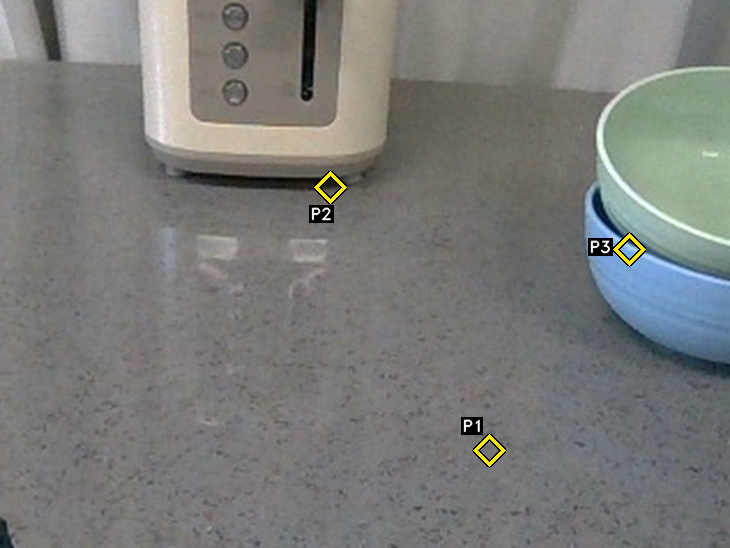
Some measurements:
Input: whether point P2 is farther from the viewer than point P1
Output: yes
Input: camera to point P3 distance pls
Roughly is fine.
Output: 39 centimeters
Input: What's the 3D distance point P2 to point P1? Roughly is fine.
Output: 28 centimeters
